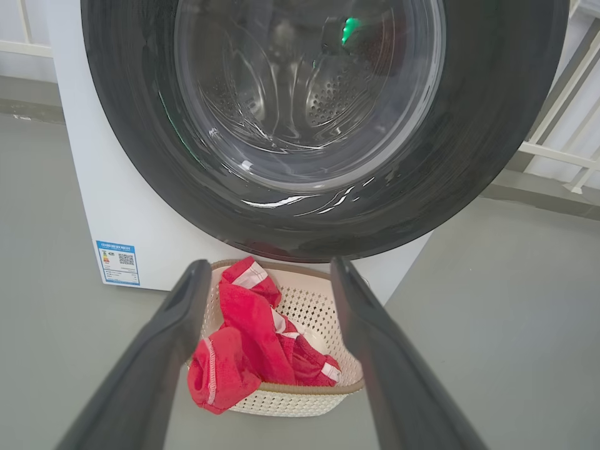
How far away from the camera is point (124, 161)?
17.38 inches

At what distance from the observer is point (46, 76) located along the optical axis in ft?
3.825

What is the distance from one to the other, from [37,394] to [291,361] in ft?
1.357

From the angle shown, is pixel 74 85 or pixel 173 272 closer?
pixel 74 85

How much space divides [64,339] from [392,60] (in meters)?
0.698

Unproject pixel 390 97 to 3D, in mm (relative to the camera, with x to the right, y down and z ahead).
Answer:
(123, -172, 424)

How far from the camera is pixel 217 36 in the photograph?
1.271 ft

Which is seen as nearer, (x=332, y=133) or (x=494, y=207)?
(x=332, y=133)

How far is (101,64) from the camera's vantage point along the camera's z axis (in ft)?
1.108

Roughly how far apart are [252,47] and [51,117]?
1169 millimetres

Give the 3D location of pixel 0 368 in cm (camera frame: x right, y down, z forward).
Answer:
(-49.9, 24.0, 43.2)

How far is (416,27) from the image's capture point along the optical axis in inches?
14.61

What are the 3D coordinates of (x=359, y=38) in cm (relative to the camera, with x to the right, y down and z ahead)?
(7.4, -23.1, 38.7)

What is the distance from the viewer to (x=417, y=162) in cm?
43.5

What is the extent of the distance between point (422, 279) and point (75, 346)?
2.830 feet

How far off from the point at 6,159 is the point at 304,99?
3.537 ft

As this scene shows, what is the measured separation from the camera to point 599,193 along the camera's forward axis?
1614 millimetres

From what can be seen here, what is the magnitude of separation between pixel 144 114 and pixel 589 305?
1332 mm

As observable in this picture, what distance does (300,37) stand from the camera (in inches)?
15.18

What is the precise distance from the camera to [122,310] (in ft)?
1.897

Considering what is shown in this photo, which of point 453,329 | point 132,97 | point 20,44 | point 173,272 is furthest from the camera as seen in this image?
point 20,44

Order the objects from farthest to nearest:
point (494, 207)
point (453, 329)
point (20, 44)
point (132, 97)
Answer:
point (494, 207) → point (20, 44) → point (453, 329) → point (132, 97)
